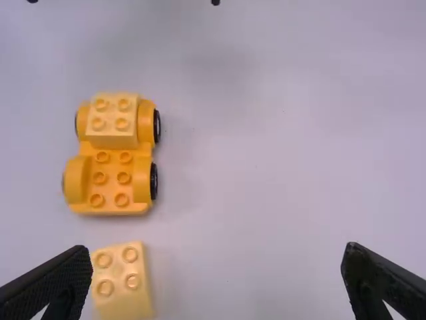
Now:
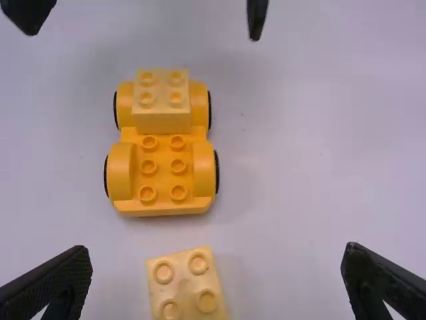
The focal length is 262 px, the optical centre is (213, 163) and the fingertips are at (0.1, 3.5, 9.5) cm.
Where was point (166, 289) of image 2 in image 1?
[103, 272]
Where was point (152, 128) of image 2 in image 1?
[104, 145]
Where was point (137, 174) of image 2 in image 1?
[89, 183]
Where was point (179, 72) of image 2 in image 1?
[127, 99]
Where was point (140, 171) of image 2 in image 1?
[91, 180]
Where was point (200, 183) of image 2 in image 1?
[138, 193]
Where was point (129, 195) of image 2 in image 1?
[80, 201]
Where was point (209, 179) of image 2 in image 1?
[144, 190]
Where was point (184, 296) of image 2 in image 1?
[116, 277]
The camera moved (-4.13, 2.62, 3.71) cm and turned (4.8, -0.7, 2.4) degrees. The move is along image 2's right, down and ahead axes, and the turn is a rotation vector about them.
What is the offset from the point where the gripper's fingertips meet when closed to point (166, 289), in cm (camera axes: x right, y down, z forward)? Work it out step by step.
Match in image 1: (103, 272)
Lens distortion: small
Without the rotation = (103, 272) rotated by (-4.8, 0.7, -2.4) degrees = (108, 303)
Shift in x = 108 - 166 = -58 px
Pixels from centre = 108 - 213 = -105 px
Depth = (focal length * move right - pixels from centre * move ahead) / shift = (262 * (-4.13) - (-105) * 3.71) / (-58) = (-1082.06 - (-389.55)) / (-58) = -692.51 / (-58) = 11.9 cm
Right of the camera = (x - centre x) * depth / focal length = (166 - 213) * 11.9 / 262 = -2.1 cm
Down from the camera = (y - centre y) * depth / focal length = (289 - 163) * 11.9 / 262 = 5.7 cm
From the fingertips = (right, down, depth) - fingertips = (-2.1, 5.7, 11.9) - (0.1, 3.5, 9.5) = (-2.2, 2.2, 2.4) cm
Would the fingertips close on that exact spot? no
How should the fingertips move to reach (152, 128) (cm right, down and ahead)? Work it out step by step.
Match in image 1: (104, 145)
Lens distortion: small
Without the rotation = (104, 145) rotated by (-4.8, 0.7, -2.4) degrees = (108, 171)
Shift in x = 108 - 152 = -44 px
Pixels from centre = 108 - 213 = -105 px
Depth = (focal length * move right - pixels from centre * move ahead) / shift = (262 * (-4.13) - (-105) * 3.71) / (-44) = (-1082.06 - (-389.55)) / (-44) = -692.51 / (-44) = 15.7 cm
Right of the camera = (x - centre x) * depth / focal length = (152 - 213) * 15.7 / 262 = -3.7 cm
Down from the camera = (y - centre y) * depth / focal length = (128 - 163) * 15.7 / 262 = -2.1 cm
From the fingertips = (right, down, depth) - fingertips = (-3.7, -2.1, 15.7) - (0.1, 3.5, 9.5) = (-3.8, -5.6, 6.2) cm
Would the fingertips close on that exact spot? no
